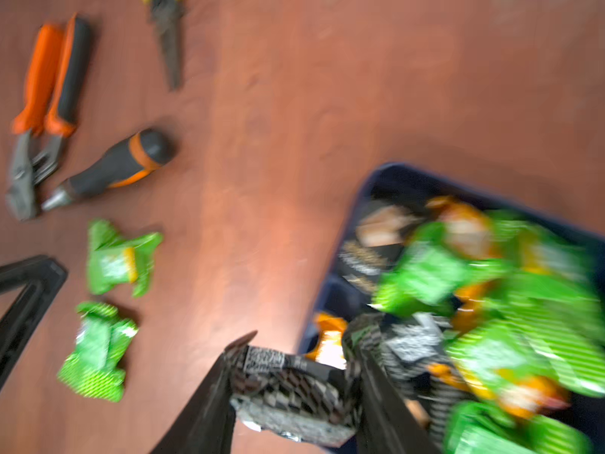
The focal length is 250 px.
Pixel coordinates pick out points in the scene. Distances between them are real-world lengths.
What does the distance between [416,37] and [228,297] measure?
0.273 metres

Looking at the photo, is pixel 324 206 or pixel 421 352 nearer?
pixel 421 352

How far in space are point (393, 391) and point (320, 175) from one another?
0.598ft

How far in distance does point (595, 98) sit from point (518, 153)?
0.067 metres

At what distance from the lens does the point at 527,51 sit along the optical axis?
0.209m

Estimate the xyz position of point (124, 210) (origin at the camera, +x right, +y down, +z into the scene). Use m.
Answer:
(-0.179, -0.015, 0.252)

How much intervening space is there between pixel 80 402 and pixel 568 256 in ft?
1.450

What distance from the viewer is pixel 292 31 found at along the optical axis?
0.755 feet

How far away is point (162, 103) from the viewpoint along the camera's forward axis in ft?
0.805

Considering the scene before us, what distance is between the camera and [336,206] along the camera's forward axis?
0.227 metres

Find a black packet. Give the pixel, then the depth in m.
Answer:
(294, 393), 0.076 m

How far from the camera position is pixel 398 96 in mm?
221

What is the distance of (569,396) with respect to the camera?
0.168 metres

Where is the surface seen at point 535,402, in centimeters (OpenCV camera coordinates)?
(15.2, 10.6, 17.0)

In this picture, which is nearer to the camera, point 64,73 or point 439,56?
point 439,56

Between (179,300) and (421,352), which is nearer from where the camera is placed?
(421,352)

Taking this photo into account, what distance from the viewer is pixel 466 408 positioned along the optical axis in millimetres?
177

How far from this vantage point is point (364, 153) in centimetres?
22.4
